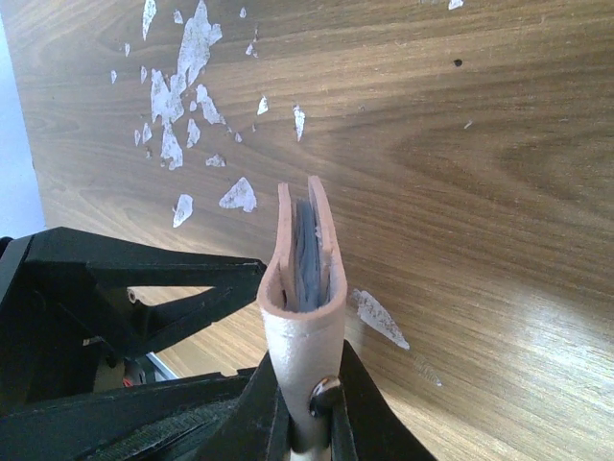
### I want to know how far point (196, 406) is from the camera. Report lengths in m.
0.097 m.

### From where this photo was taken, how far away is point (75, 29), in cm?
31.2 cm.

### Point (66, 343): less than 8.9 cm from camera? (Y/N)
N.

